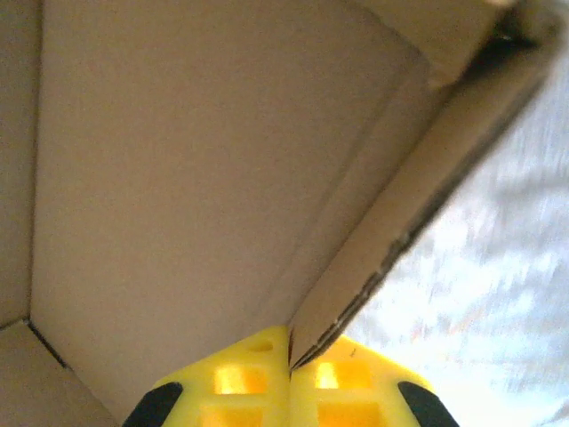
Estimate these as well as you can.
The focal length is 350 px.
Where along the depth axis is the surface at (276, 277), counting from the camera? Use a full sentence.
The z-distance from the camera to the surface at (276, 277) is 14.5 cm.

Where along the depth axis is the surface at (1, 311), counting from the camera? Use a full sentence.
The z-distance from the camera to the surface at (1, 311) is 22.3 cm.

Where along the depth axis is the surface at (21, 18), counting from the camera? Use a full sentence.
The z-distance from the camera to the surface at (21, 18) is 14.3 cm.

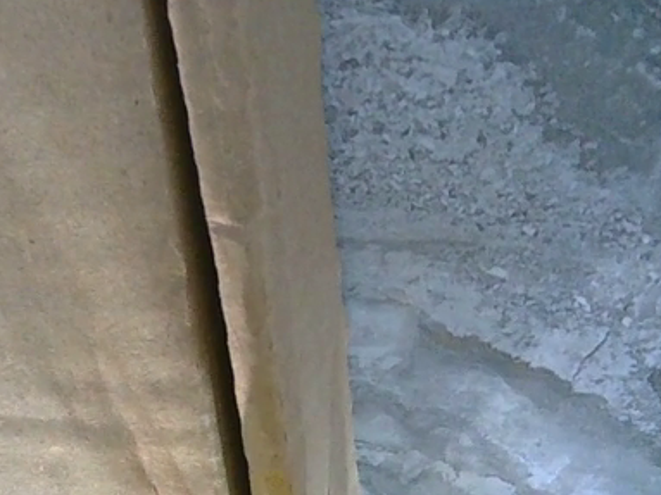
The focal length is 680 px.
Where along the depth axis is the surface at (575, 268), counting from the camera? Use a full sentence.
The z-distance from the camera to the surface at (575, 268) is 12.3 cm.

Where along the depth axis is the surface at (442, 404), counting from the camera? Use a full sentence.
The z-distance from the camera to the surface at (442, 404) is 13.5 cm.

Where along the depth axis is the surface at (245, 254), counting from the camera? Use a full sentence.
The z-distance from the camera to the surface at (245, 254) is 9.4 cm.

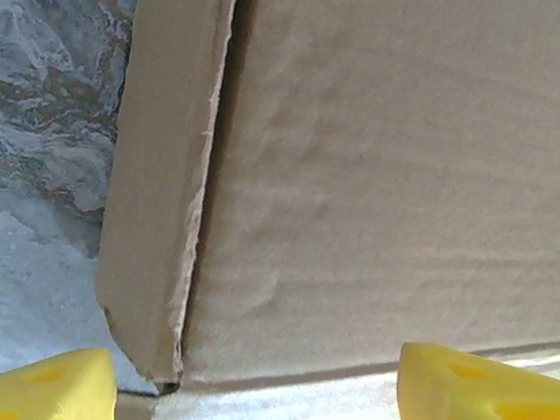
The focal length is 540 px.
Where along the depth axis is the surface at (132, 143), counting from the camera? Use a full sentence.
The z-distance from the camera to the surface at (132, 143) is 13.7 cm.

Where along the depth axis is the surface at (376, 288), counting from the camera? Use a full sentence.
The z-distance from the camera to the surface at (376, 288) is 15.3 cm.

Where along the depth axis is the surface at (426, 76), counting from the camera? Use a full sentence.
The z-distance from the camera to the surface at (426, 76) is 14.7 cm.

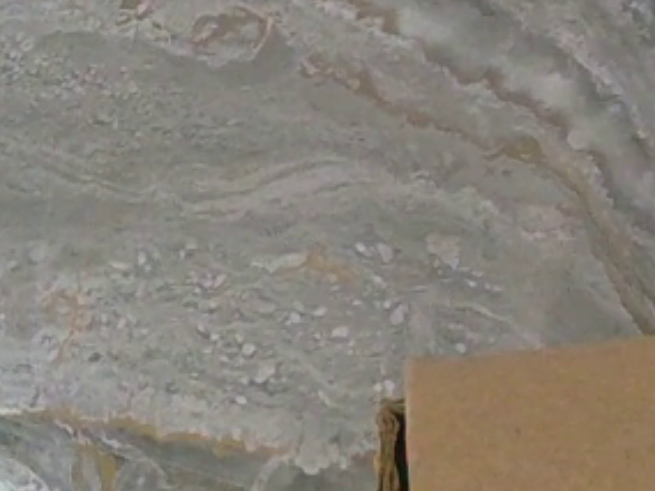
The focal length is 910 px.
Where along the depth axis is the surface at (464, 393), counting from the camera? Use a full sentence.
The z-distance from the camera to the surface at (464, 393) is 9.4 cm.

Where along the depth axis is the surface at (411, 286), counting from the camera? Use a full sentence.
The z-distance from the camera to the surface at (411, 286) is 23.8 cm.

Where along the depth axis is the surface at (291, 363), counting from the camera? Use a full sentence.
The z-distance from the camera to the surface at (291, 363) is 24.1 cm.

